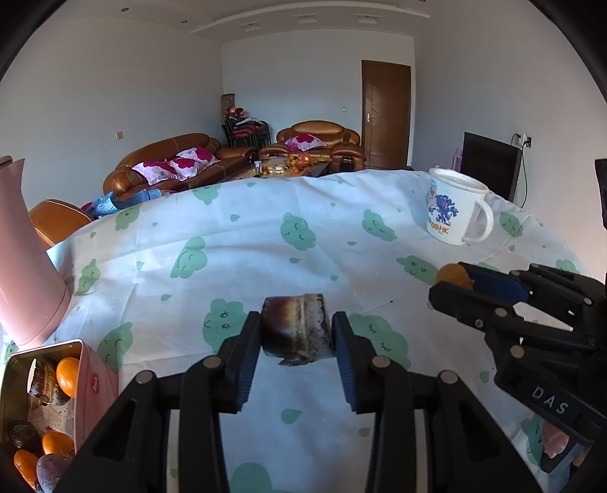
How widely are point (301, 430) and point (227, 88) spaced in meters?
4.907

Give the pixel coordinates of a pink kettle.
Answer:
(27,262)

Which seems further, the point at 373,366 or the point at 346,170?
the point at 346,170

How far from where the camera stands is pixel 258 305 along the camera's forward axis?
21.1cm

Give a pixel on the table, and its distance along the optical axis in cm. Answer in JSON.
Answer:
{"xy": [228, 258], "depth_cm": 26.8}

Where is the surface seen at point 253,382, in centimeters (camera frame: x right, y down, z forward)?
(-3.1, 8.7, 14.7)

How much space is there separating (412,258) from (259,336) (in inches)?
8.87

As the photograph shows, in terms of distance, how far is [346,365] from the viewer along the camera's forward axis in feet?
0.269

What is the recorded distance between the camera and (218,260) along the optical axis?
10.45 inches

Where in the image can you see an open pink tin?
(97, 376)

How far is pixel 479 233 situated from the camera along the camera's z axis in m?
0.252

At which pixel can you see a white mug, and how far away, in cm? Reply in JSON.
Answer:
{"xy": [455, 209], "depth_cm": 26.0}

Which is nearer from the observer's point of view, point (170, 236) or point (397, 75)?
point (170, 236)

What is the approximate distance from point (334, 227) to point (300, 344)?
24.0 cm

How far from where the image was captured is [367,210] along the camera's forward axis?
33.8cm

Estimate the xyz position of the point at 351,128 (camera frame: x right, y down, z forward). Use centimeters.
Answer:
(94.7, -227.8, 350.8)

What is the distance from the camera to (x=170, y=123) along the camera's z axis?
2503 millimetres

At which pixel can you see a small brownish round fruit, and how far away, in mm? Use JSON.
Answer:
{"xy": [453, 274], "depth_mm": 115}

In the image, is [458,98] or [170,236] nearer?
[170,236]

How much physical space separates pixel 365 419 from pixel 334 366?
4.8 cm

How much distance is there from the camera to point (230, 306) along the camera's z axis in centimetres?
21.0

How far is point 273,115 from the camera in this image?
3603mm
